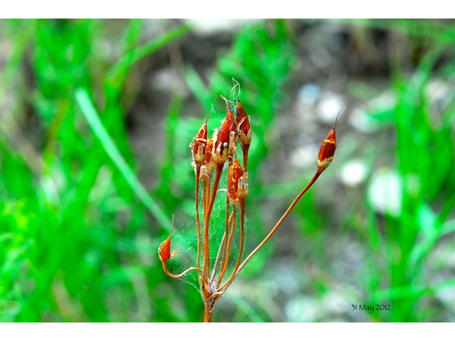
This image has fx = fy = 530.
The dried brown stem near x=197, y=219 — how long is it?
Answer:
It's 2.8 cm long.
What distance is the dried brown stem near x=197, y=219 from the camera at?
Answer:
I'd estimate 12.4 cm.
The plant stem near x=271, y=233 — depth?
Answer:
Around 11.9 cm.
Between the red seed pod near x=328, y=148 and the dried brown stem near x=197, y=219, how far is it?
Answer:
I'd say 3.5 cm.
